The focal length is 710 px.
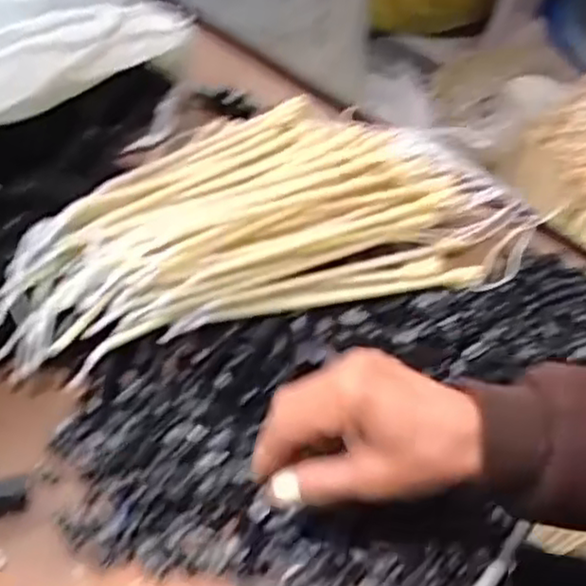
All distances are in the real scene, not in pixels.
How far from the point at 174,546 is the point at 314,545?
0.261ft

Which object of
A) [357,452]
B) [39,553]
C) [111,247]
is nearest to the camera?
[357,452]

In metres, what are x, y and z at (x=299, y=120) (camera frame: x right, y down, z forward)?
(0.005, -0.135, 0.561)

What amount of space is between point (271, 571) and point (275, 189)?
0.822 ft

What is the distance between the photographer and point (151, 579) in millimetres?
382

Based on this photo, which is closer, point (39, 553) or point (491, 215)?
point (39, 553)

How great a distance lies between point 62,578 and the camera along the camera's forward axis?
382 millimetres

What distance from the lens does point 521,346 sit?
1.570 feet

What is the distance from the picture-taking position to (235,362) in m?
0.436

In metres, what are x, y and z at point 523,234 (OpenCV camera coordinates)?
(0.175, -0.044, 0.543)

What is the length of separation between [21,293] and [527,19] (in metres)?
1.540

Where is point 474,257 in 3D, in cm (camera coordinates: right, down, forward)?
(13.3, -2.6, 52.4)

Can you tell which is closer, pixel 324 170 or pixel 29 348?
pixel 29 348

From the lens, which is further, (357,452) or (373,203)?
(373,203)

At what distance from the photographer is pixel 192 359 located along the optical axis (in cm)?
44.7

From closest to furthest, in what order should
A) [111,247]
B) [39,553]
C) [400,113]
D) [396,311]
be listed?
[39,553] → [111,247] → [396,311] → [400,113]

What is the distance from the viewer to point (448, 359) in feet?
1.542

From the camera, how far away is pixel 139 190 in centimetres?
47.5

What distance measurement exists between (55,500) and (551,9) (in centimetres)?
146.2

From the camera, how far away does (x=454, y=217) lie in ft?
1.742

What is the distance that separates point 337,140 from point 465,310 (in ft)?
0.526

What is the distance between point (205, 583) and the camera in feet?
1.254
